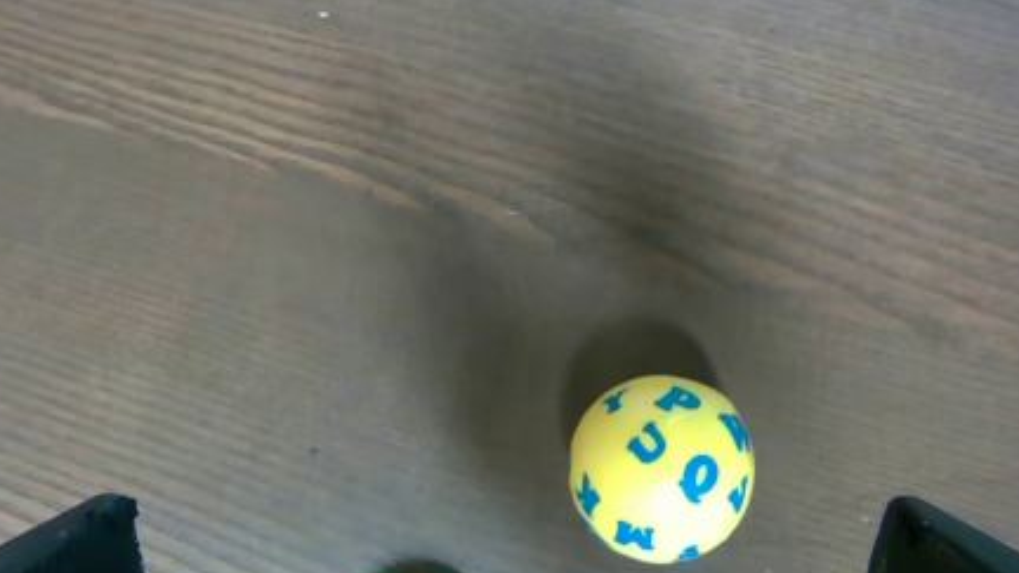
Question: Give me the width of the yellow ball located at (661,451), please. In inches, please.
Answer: 2.4 inches

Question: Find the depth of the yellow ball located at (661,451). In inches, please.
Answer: 9.8 inches

